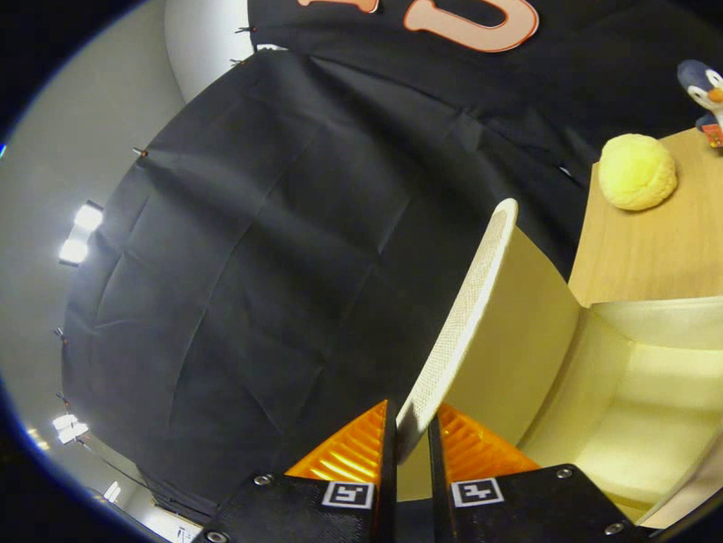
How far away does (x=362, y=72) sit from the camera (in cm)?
82.2

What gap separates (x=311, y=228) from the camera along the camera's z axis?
798 millimetres

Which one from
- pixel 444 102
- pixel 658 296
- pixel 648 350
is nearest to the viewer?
pixel 648 350

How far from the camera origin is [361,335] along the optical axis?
76.9cm

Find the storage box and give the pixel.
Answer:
(660, 387)

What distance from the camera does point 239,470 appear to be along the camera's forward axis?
653 mm

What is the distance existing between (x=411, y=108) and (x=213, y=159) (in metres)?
0.656

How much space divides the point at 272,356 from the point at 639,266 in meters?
0.853

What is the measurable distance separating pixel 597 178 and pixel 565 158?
0.307m

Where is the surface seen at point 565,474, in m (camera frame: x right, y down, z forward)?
(0.055, 0.068, 0.050)

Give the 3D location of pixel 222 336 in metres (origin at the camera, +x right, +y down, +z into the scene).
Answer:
(-0.374, 0.193, 0.718)

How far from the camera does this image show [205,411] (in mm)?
672

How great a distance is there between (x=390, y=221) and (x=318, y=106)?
0.537 m

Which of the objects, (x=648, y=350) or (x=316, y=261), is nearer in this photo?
(x=648, y=350)

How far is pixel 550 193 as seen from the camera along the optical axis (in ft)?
2.765

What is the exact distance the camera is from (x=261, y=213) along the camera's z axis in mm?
788

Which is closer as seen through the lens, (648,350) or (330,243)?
(648,350)

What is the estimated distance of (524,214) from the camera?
0.870m
